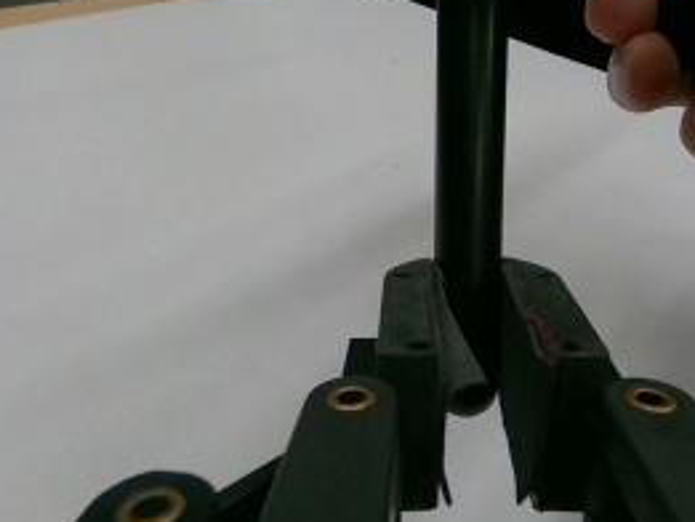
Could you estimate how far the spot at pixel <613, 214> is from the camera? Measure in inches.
Somewhere near 10.9 inches.
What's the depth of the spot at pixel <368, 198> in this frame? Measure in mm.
The camera is 269 millimeters from the spot at pixel <368, 198>.
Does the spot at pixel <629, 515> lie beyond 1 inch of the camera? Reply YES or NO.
YES
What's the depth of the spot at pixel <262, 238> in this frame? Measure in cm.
Roughly 24.1 centimeters from the viewpoint.
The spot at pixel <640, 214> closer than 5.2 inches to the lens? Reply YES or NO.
NO
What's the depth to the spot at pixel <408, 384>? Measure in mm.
72 millimeters or so.
